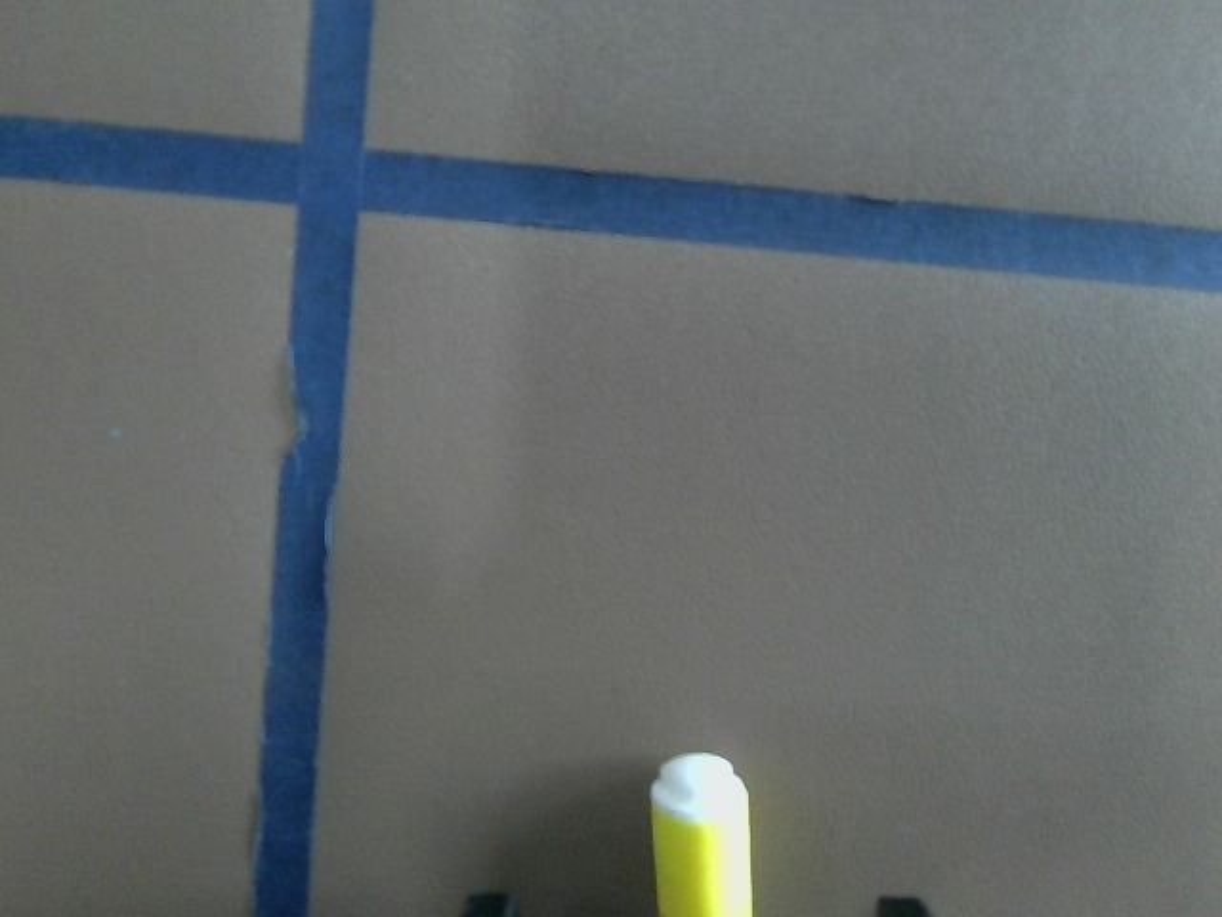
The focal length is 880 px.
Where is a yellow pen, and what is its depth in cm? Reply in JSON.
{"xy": [701, 830], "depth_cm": 14.1}
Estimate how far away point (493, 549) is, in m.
0.151
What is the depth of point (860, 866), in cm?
15.5
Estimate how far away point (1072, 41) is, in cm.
14.5
